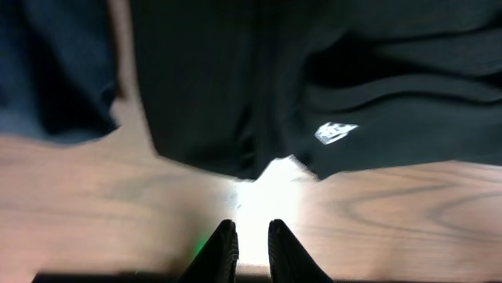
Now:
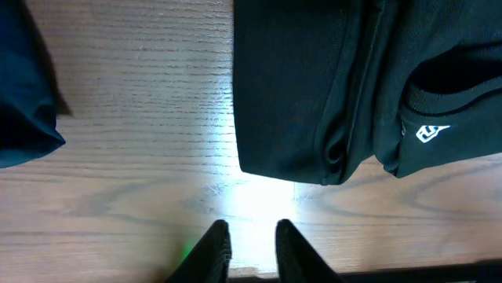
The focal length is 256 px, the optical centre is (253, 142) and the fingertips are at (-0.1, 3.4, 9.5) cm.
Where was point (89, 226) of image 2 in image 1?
[117, 211]
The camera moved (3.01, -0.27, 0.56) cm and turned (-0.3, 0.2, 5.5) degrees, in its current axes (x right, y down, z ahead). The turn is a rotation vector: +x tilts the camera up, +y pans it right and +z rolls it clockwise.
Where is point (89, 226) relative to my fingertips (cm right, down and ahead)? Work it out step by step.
Same point in image 1: (117, 211)
Lens distortion: small
Without the rotation = (117, 211) rotated by (0.3, -0.2, -5.5) degrees = (123, 222)
Parallax in x = 123 − 89 = 34 px
Pixels from centre = 123 − 253 = -130 px
Depth = (focal length × move right − pixels from centre × move ahead) ÷ parallax = (256 × 3.01 − (-130) × 0.56) ÷ 34 = (770.56 − (-72.8)) ÷ 34 = 843.36 ÷ 34 = 24.8 cm
Right of the camera ≈ -16.1 cm
Down from the camera ≈ 8.3 cm
From the fingertips = (right, down, depth) − fingertips = (-16.1, 8.3, 24.8) − (-0.1, 3.4, 9.5) = (-16.0, 4.9, 15.3) cm
Between the fingers? no
